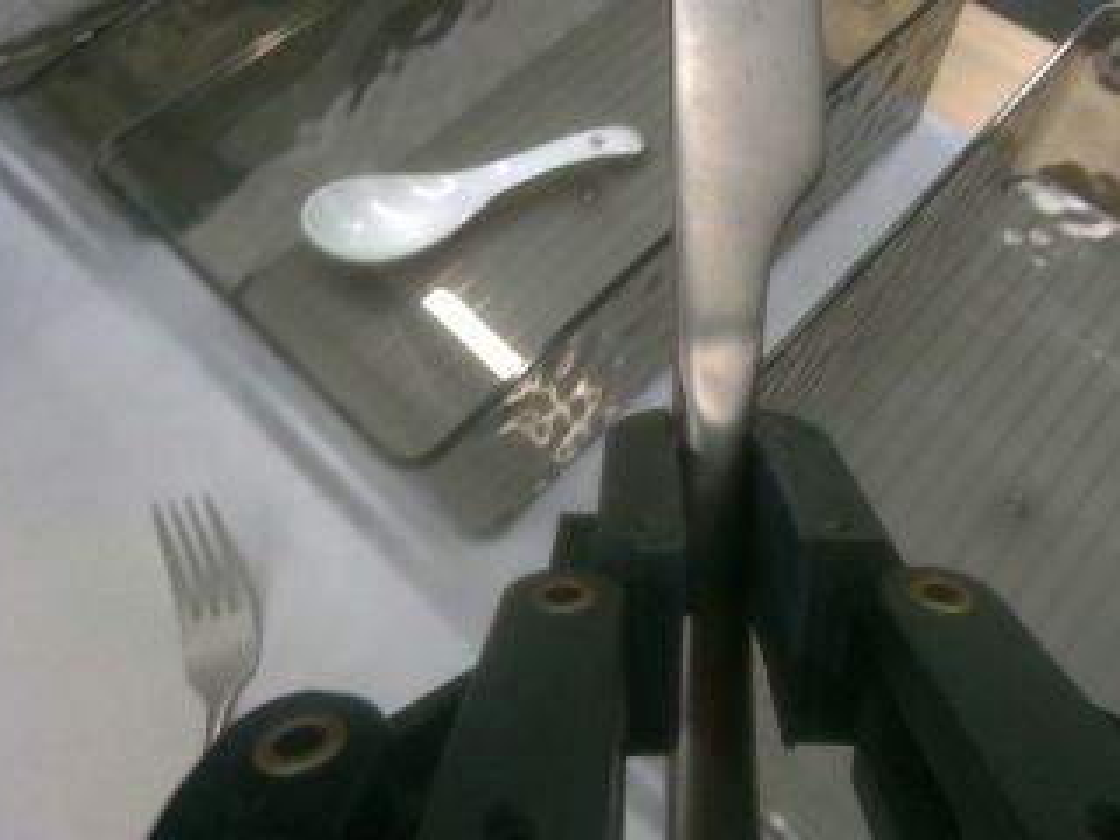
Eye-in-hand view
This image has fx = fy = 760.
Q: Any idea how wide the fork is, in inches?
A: Approx. 1.0 in.
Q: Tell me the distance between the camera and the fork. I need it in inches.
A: Approx. 10.0 in.
